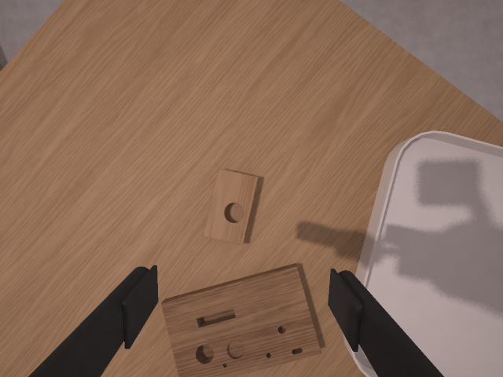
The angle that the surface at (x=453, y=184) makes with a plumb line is 90°.
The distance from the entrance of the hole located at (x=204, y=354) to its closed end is 0.010 m.
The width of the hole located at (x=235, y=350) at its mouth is 0.019 m.
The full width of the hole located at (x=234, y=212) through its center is 0.023 m.
